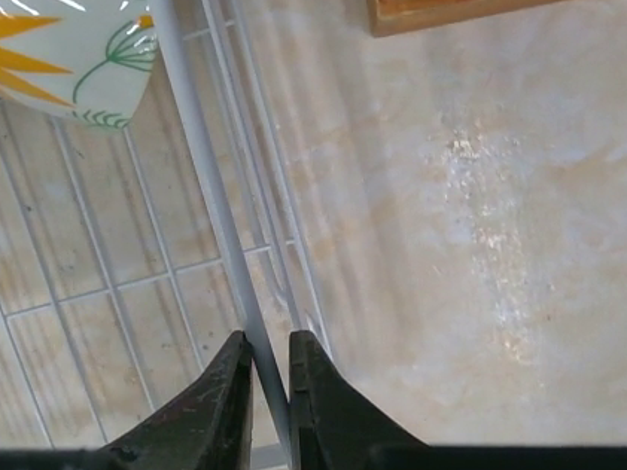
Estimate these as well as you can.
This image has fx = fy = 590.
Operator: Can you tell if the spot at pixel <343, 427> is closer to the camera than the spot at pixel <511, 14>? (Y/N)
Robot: Y
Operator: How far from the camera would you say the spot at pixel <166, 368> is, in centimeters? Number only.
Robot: 28.7
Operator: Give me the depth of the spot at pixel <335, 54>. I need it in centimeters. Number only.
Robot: 25.6
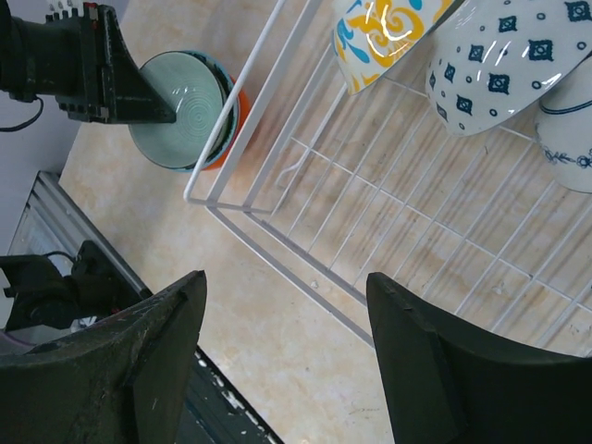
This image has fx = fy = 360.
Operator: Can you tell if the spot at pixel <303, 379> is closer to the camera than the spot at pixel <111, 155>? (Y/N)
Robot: Y
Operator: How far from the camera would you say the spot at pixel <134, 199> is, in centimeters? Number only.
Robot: 53.8
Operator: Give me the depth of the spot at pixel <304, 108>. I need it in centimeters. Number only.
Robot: 39.1
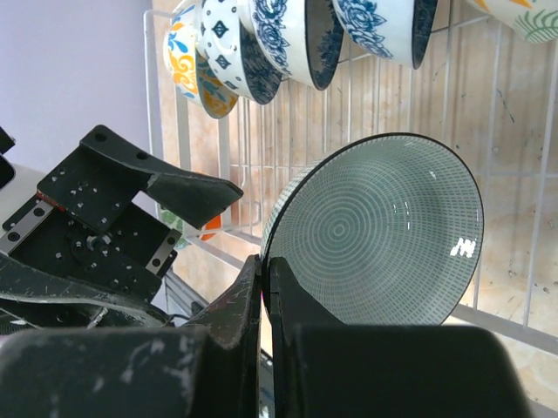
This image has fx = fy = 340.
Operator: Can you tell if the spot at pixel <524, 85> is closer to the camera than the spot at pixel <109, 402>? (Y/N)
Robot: N
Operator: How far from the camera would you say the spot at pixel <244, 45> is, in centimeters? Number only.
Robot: 24.0
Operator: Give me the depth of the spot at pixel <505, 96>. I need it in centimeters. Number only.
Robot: 21.8
